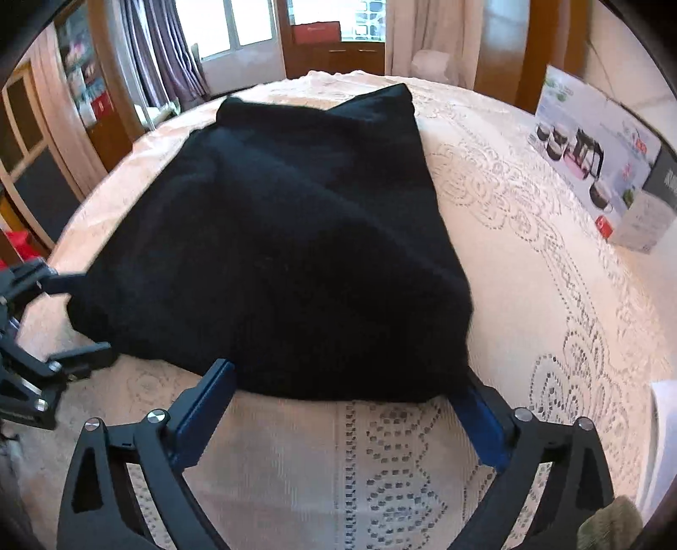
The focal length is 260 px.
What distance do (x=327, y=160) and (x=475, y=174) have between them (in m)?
0.131

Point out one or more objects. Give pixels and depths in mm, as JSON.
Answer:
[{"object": "garment", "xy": [288, 237], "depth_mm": 120}]

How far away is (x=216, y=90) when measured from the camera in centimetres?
280.9

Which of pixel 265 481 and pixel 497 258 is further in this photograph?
pixel 497 258

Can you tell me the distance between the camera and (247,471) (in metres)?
0.086

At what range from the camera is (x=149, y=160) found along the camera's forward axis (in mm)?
272

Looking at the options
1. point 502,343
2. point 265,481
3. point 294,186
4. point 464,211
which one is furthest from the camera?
point 464,211

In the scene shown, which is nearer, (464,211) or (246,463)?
(246,463)

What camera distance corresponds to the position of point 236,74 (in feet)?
8.533

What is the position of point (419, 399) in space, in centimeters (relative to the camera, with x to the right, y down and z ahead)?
(3.6, 4.8, 9.9)

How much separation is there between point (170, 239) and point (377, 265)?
0.142m

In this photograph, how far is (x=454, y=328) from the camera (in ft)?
0.308

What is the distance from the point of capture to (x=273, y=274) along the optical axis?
0.407ft

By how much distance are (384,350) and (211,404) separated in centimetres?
7.2

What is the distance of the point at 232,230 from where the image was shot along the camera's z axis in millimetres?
143

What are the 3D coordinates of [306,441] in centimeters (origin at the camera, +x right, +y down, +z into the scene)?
(-1.2, 6.5, 9.4)

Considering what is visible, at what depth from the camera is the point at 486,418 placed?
65 mm

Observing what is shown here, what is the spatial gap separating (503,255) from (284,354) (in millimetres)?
141
